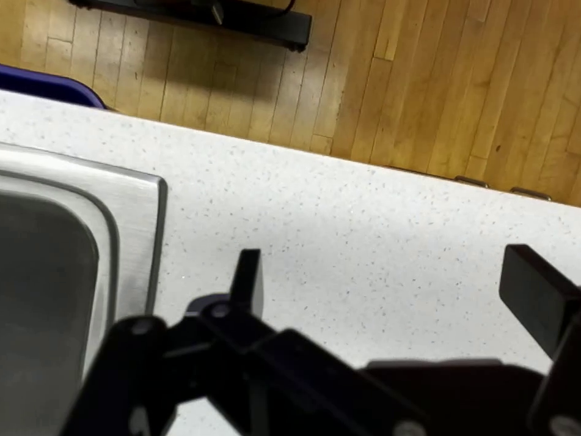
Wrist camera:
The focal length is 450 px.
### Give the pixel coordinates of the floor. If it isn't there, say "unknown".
[453, 90]

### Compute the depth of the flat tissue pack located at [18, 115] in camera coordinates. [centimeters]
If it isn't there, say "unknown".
unknown

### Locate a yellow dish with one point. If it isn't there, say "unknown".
unknown

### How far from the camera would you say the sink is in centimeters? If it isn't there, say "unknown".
36.9

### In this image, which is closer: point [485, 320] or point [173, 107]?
point [485, 320]

